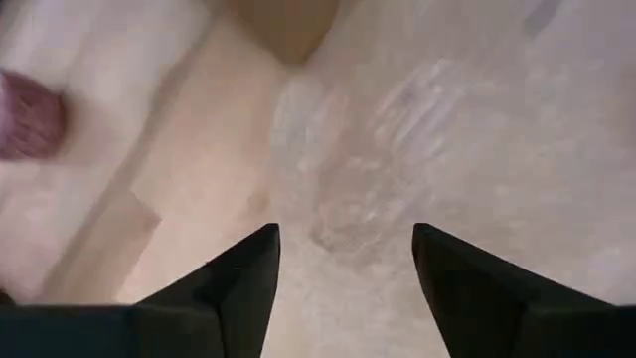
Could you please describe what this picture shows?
A blurry close-up shows two dark gripper fingers over a pale surface with a shiny, crumpled-looking patch, a dark reddish object at the left edge and a brownish one at the top.
Checking: how far is the point located at (359, 199) from my camera right now? Use a full sentence.
The point located at (359, 199) is at a depth of 18 cm.
Say the depth of the surface at (20, 124). Use a full sentence.
The distance between the lens and the surface at (20, 124) is 20 cm.
Distance from camera to the surface at (78, 153): does it exceed 10 cm?
Yes
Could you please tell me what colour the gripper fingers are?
The gripper fingers are black.
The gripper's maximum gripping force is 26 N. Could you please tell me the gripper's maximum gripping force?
26 N
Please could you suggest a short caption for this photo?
Gripper over a pale, shiny surface
Depth reading at the surface at (384, 57)? Use a full sentence.
The depth of the surface at (384, 57) is 18 cm.
